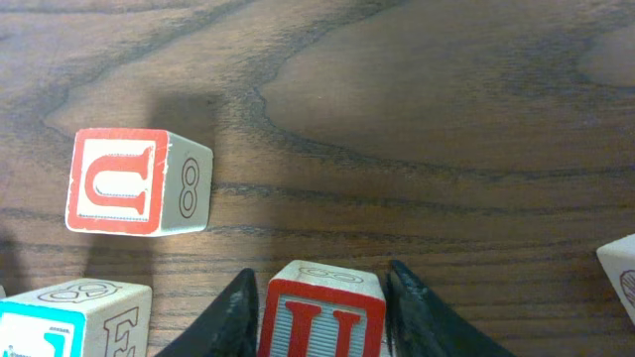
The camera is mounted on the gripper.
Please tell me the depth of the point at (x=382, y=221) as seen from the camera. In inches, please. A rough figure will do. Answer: 4
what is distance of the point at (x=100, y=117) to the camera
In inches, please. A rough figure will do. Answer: 5
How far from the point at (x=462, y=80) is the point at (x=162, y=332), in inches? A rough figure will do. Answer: 5
